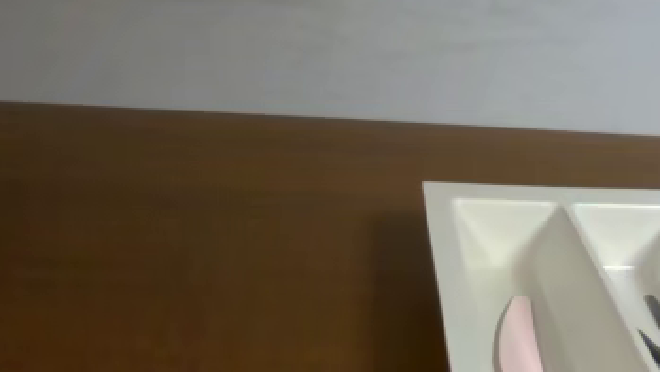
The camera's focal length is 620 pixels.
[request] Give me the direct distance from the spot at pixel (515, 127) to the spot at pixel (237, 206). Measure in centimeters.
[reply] Close to 30.1 centimeters.
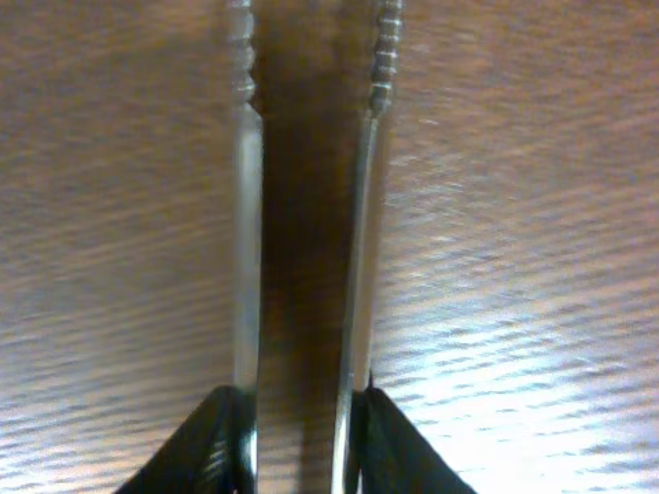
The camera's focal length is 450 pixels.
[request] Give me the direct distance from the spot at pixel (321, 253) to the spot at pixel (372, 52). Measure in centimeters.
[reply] Close to 4.1 centimeters.
